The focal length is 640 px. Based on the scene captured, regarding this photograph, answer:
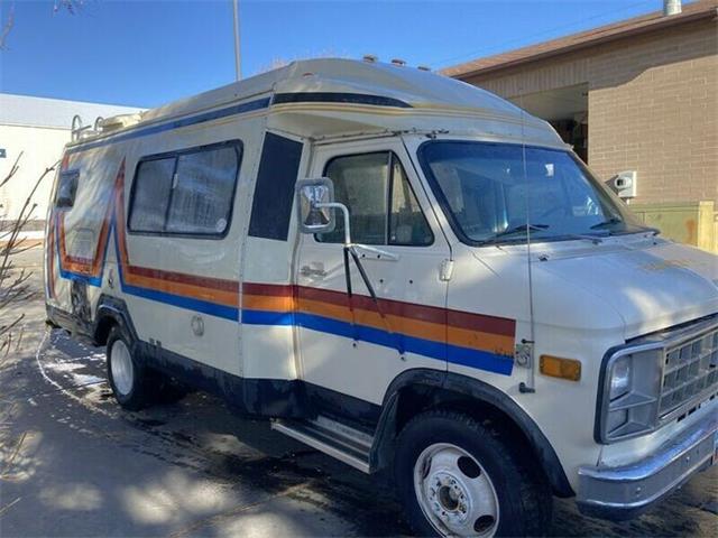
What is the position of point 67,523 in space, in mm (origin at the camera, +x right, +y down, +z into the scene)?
(-1783, 1563, 3908)

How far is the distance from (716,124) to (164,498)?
855 cm

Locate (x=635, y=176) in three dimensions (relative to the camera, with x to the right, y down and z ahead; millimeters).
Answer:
(4286, -1435, 9891)

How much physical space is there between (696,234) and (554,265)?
6126 mm

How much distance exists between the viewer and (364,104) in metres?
3.79

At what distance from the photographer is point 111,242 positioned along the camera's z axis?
6227 millimetres

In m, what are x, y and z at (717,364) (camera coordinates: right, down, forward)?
(1.94, 0.52, 3.45)

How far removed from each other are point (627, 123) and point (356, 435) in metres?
7.90

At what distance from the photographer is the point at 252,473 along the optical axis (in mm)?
4605

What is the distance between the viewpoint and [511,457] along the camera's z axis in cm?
305

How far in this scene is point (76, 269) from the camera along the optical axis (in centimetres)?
702

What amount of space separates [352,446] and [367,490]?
57 cm

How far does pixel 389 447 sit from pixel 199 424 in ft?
8.98

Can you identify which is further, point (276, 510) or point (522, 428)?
point (276, 510)

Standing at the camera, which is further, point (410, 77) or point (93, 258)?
point (93, 258)

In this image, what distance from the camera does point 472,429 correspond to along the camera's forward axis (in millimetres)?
3139

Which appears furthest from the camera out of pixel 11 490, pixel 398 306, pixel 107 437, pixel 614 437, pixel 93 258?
pixel 93 258

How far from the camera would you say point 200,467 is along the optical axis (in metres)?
4.74

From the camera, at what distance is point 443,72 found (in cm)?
1273

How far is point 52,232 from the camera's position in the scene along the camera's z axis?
25.7ft

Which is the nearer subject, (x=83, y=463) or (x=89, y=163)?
(x=83, y=463)

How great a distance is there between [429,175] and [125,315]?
12.0 ft

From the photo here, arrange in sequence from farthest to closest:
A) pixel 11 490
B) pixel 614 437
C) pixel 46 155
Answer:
1. pixel 46 155
2. pixel 11 490
3. pixel 614 437
